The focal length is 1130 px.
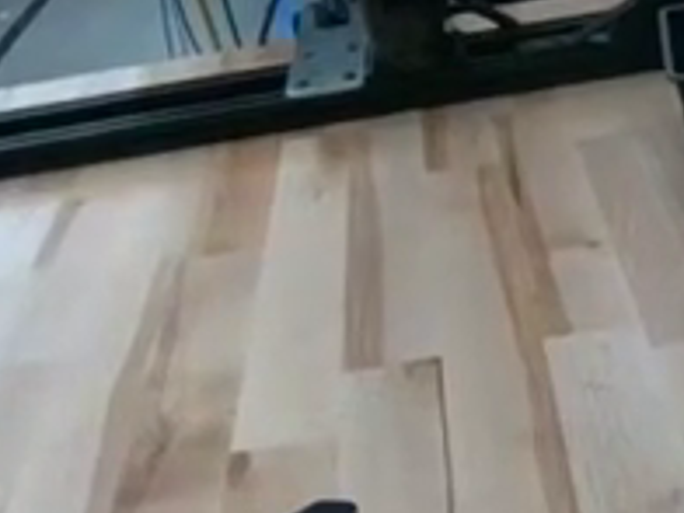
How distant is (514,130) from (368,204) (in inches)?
4.35

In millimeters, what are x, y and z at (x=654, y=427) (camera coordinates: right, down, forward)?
(118, 64, 411)

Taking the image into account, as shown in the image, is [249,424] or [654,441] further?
[249,424]

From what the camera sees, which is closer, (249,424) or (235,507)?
(235,507)

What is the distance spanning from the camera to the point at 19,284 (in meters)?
0.62

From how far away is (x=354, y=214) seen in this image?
24.24 inches

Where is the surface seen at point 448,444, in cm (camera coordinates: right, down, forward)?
(4.2, 7.2, 42.9)

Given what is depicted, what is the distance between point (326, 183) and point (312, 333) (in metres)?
0.16

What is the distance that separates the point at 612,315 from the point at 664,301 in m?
0.02

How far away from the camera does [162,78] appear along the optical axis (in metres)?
0.82

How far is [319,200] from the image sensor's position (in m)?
0.64

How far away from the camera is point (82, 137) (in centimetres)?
75.1

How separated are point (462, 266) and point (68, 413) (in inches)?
7.48

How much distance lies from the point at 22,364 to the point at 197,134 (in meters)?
0.24

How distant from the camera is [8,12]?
4.30 m

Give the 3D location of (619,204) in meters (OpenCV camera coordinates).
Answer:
(0.141, -0.026, 0.563)

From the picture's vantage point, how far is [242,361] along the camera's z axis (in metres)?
0.51

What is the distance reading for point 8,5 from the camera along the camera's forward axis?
4388 millimetres

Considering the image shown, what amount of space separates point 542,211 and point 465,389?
5.93 inches

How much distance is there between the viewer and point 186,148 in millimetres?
740
